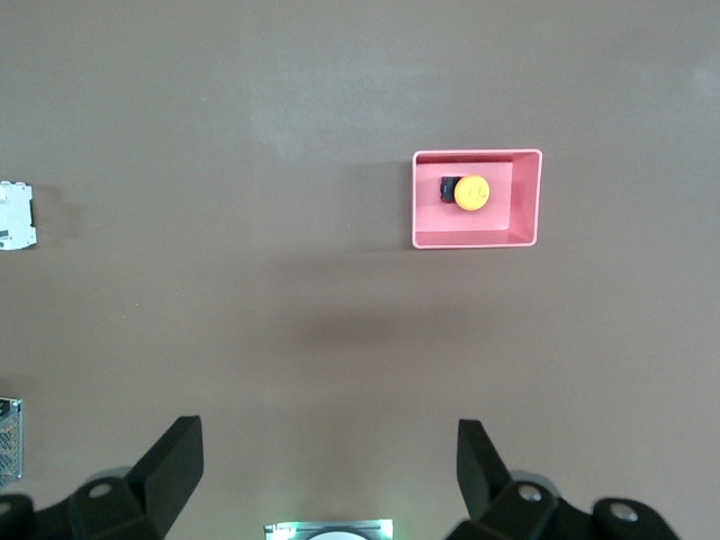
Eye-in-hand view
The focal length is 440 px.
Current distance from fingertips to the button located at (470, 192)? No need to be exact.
0.37 m.
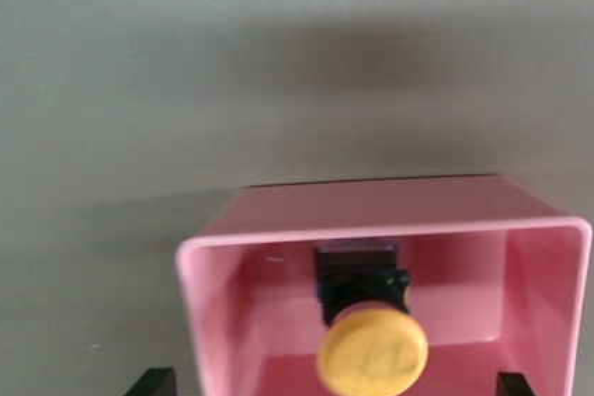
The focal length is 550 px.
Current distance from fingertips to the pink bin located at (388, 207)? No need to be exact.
0.07 m.
